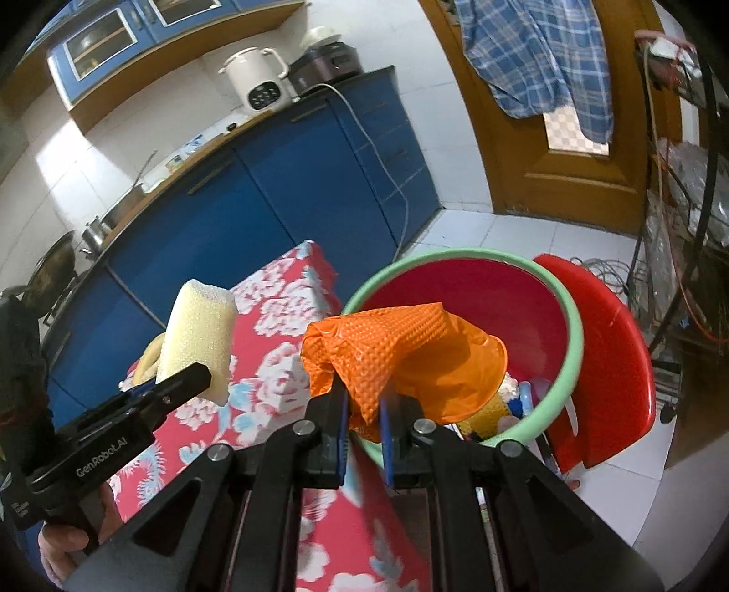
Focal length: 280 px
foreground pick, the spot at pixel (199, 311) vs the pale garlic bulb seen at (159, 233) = Can't see any pale garlic bulb.
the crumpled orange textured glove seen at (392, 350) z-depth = 11 cm.
